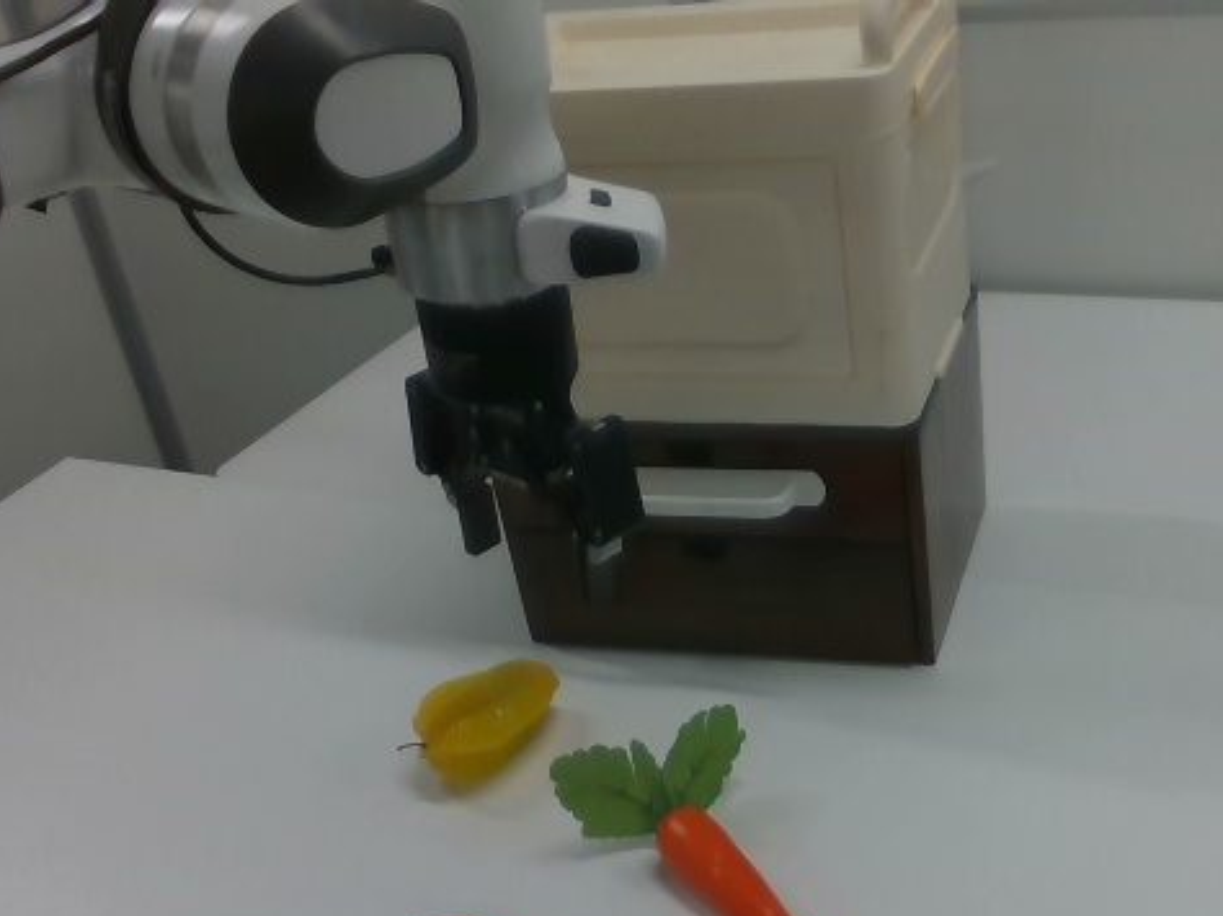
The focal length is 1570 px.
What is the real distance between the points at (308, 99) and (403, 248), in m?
0.125
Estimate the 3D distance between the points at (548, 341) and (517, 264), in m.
0.046
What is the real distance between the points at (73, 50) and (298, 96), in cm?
12.7
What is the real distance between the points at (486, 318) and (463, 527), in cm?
15.8
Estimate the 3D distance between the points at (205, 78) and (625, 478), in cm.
26.6
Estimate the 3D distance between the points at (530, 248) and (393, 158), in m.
0.095
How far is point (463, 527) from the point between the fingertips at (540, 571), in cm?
5.2
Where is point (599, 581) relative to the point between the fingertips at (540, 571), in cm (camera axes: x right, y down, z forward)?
3.6, 0.7, -4.5
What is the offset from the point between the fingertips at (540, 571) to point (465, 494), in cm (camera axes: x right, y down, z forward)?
-4.1, -4.2, 0.2
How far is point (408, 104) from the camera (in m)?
0.638
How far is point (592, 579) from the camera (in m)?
0.814
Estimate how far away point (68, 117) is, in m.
0.664
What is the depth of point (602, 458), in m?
0.766
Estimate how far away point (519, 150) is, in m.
0.707
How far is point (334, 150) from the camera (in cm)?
62.2
